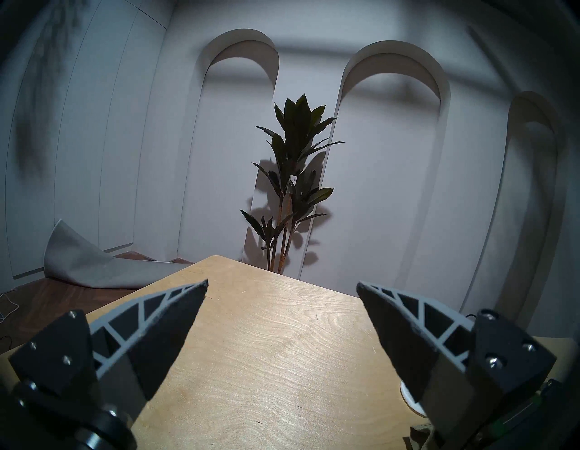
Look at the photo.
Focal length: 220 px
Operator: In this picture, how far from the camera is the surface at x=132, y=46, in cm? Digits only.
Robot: 145
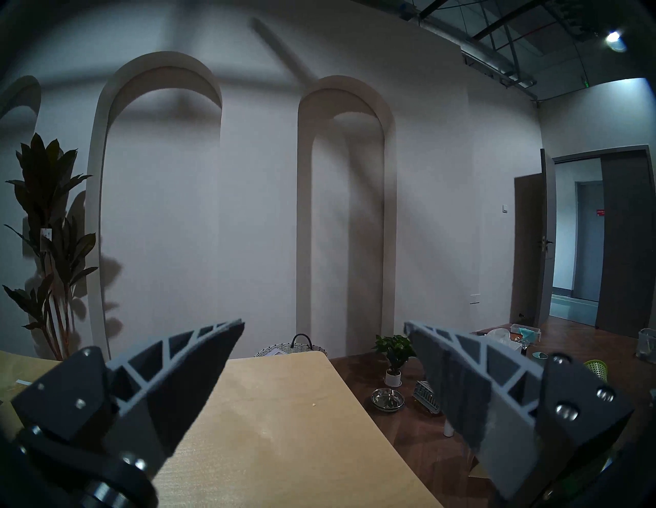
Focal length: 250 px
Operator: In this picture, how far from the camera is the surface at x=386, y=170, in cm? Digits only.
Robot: 208
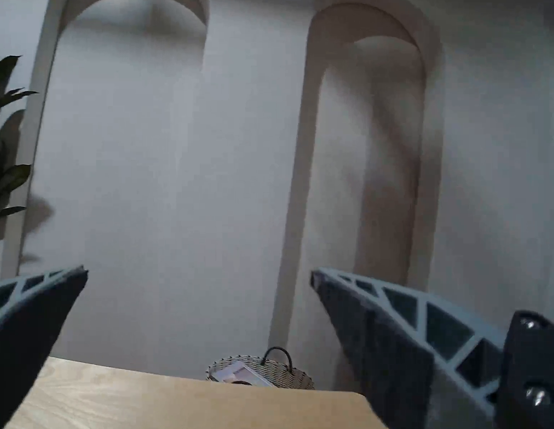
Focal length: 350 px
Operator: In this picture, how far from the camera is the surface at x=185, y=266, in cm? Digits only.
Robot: 162
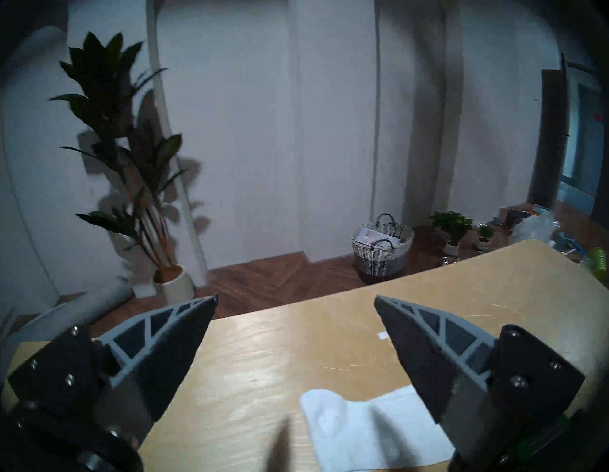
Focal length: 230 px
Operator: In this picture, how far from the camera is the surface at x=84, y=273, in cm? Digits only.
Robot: 150
